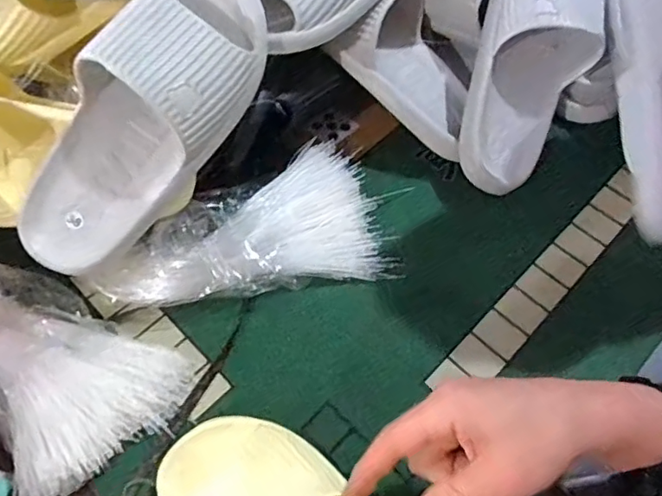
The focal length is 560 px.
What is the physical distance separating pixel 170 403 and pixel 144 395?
2.1 centimetres

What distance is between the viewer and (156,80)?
39.9 cm

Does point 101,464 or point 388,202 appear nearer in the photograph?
point 101,464

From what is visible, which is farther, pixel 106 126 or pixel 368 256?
pixel 368 256

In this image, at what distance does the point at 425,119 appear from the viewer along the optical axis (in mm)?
537

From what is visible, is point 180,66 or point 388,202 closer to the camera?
point 180,66

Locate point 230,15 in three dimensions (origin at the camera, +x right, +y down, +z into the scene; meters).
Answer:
(-0.078, -0.183, 0.443)

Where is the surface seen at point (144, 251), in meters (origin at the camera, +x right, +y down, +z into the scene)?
(-0.159, 0.002, 0.494)

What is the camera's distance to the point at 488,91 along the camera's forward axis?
51.8 centimetres

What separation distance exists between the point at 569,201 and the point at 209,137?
1.120ft

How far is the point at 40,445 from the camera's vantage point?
0.427 meters

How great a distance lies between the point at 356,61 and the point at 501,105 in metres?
0.145

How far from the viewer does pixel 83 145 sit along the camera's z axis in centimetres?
44.0

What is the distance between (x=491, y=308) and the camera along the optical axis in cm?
49.1

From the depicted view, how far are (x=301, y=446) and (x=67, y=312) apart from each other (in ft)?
0.756

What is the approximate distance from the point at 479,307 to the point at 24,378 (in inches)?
14.66

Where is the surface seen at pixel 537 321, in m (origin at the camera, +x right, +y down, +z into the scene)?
(0.181, 0.064, 0.478)

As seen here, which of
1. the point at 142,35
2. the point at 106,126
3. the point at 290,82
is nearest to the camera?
the point at 142,35

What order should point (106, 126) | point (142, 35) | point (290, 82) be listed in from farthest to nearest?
point (290, 82)
point (106, 126)
point (142, 35)

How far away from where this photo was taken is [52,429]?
43.1cm

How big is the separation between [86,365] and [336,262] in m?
0.215

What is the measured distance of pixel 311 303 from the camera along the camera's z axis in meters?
0.492

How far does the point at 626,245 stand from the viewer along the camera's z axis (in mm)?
499
